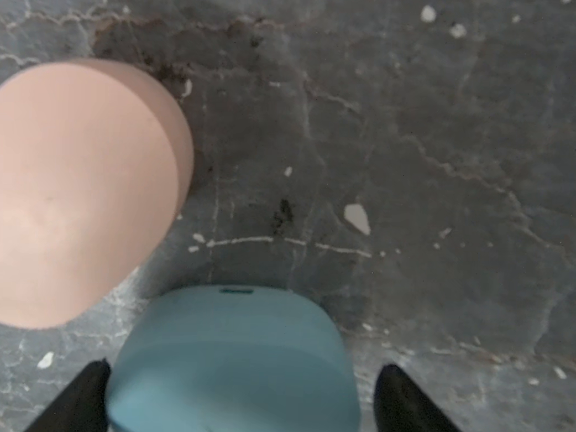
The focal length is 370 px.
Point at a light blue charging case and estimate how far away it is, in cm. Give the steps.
Pixel: (232, 401)
Endpoints: (110, 378), (356, 389)
Apparent size = sqrt((356 - 110)**2 + (389 - 378)**2) = 246 px
Physical size ~ 5.6 cm
Depth = focal length * physical size / apparent size = 370 * 5.6 / 246 = 8.4 cm
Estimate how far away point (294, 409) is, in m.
0.079
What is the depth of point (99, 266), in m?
0.075
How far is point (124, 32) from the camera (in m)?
0.085
